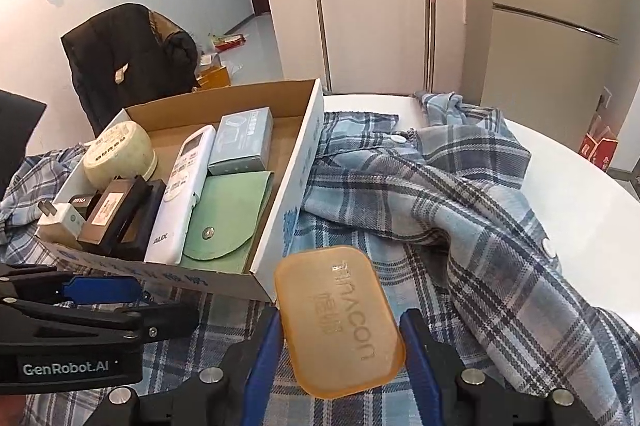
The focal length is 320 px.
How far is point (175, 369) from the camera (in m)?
0.161
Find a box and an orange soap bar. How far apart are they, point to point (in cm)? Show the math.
Box: pixel (299, 189), depth ≈ 20.9 cm
Orange soap bar: pixel (337, 323), depth ≈ 11.2 cm
Difference in the image plane ≈ 6.7 cm
Depth difference = 20.9 - 11.2 = 9.7 cm
Distance = sqrt(difference in the image plane^2 + depth difference^2) = sqrt(6.7^2 + 9.7^2) = 11.8 cm
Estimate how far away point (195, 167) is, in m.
0.226
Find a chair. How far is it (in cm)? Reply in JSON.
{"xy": [128, 55], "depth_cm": 100.0}
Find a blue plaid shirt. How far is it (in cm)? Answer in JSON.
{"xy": [467, 219], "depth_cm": 14.7}
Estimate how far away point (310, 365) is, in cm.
10.4
